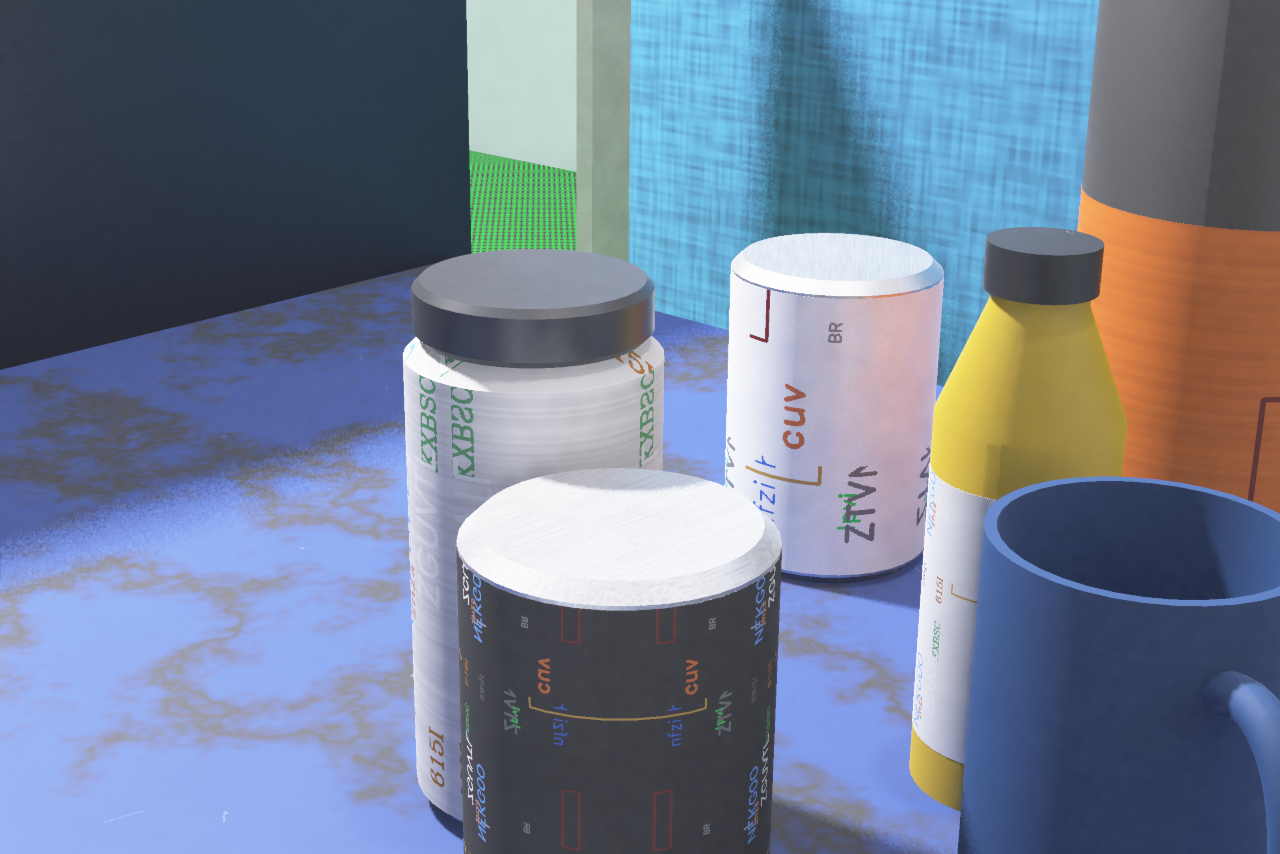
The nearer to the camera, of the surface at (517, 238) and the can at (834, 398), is the can at (834, 398).
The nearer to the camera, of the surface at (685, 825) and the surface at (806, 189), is the surface at (685, 825).
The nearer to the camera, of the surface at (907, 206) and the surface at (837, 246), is the surface at (837, 246).
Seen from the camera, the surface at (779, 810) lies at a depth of 51.5 centimeters.
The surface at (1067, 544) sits 46.1 centimeters from the camera.
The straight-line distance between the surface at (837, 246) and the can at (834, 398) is 6.4 centimeters.
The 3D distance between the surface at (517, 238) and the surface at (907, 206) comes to 316.8 centimeters.
